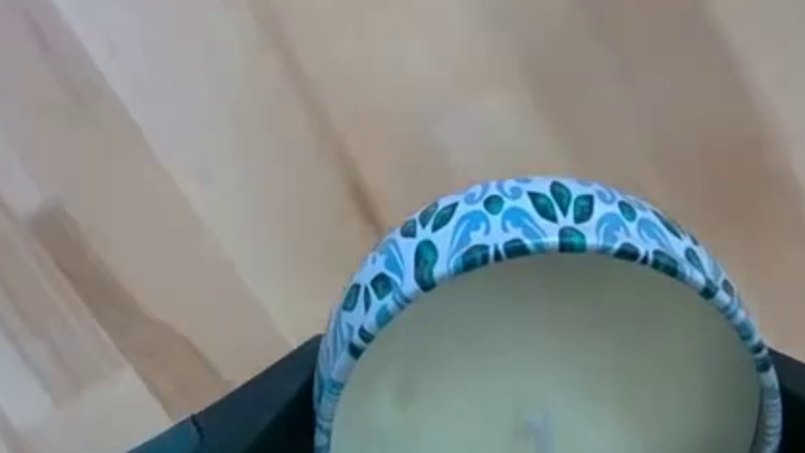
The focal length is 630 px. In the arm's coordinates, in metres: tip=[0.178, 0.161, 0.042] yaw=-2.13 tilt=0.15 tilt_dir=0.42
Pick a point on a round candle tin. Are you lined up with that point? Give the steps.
Round candle tin: pixel (540, 438)
Spot straight below the gripper: (538, 368)
Gap right in the picture ≈ 0.001 m
Gap up in the picture ≈ 0.001 m
Picture right, in the arm's axes = (cos(yaw), sin(yaw)) = (cos(-2.13), sin(-2.13)) = (-0.531, -0.848)
Picture up, in the arm's axes = (-sin(yaw), cos(yaw)) = (0.848, -0.531)
Move = gap right · picture right + gap up · picture up = 0.001 · (-0.531, -0.848) + 0.001 · (0.848, -0.531) = (0.000, -0.001) m
New position = tip + move = (0.178, 0.161) + (0.000, -0.001) = (0.178, 0.160) m
Distance to move = √(0.000² + (-0.001)²) = 0.001 m
Lined up (within 0.02 m)? 0.001 < 0.02, so yes
